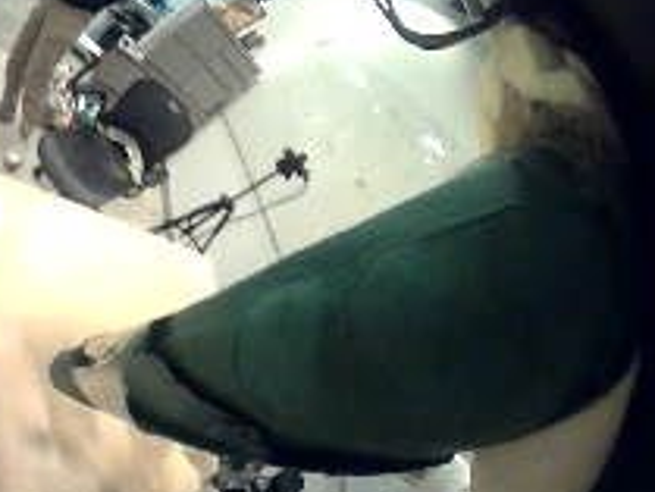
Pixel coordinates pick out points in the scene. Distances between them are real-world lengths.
The vector from the spot at x=98, y=459 to the spot at x=42, y=239 has a length of 47.8 cm.
The vector from the spot at x=289, y=224 to the spot at x=45, y=308 has a length of 125.4 cm.
The vector from the spot at x=233, y=92 to the spot at x=314, y=202 has a length of 142.6 cm.
The camera depth at the spot at x=314, y=202 is 141.9 cm.
The spot at x=233, y=92 lies at roughly 187.0 cm from the camera.
From the look of it, the spot at x=42, y=239 is 23.3 cm from the camera.
Depth-wise, of the spot at x=98, y=459 and the spot at x=117, y=189, the nearer is the spot at x=98, y=459.
